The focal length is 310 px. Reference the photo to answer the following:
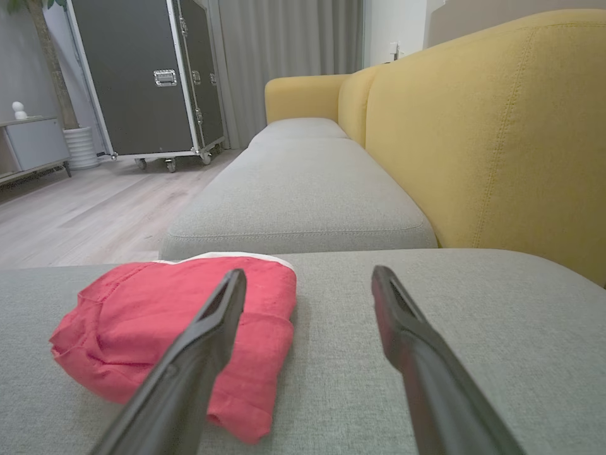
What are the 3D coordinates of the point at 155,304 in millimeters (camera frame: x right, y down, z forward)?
(-114, 59, 237)

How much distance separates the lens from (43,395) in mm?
213

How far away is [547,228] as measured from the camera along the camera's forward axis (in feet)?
1.710

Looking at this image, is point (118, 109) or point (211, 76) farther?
point (211, 76)

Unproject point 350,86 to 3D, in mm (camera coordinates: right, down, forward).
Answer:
(284, -850, 1951)

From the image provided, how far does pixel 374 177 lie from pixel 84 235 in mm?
1408

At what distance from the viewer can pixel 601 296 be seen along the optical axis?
0.330 m

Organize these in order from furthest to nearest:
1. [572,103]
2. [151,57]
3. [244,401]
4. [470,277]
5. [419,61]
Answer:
[151,57]
[419,61]
[572,103]
[470,277]
[244,401]

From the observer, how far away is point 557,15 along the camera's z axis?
1.500ft

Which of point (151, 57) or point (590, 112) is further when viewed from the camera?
point (151, 57)

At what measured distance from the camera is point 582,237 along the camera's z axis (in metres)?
0.526

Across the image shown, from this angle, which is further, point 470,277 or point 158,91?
point 158,91

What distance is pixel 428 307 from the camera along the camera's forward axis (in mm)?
301

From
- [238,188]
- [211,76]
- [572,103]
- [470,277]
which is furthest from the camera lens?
[211,76]

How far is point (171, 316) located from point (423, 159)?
2.236 feet

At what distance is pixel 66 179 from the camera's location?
2.595 meters

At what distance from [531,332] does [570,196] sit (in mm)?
354

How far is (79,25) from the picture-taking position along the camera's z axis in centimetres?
217.0

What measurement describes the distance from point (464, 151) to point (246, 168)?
0.600m

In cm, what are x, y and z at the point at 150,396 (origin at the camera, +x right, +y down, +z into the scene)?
(-3.1, 3.5, 6.1)

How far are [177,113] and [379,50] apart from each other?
1.614m

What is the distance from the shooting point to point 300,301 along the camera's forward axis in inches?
12.37

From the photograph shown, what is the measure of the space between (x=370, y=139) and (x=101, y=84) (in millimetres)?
2100
